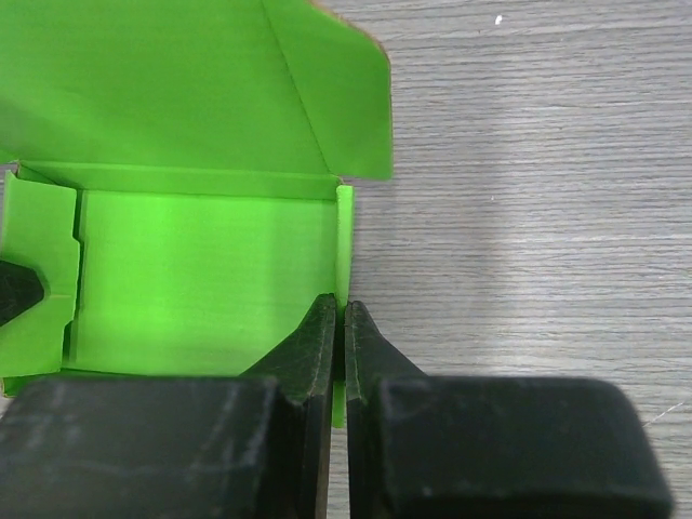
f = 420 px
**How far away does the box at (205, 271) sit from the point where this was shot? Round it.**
Approx. 7 inches

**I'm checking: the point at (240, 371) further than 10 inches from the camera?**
No

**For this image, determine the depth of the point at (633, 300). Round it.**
Approx. 6 inches

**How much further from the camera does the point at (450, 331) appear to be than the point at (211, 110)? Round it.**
Approx. 2 inches

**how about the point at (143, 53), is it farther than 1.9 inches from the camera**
Yes

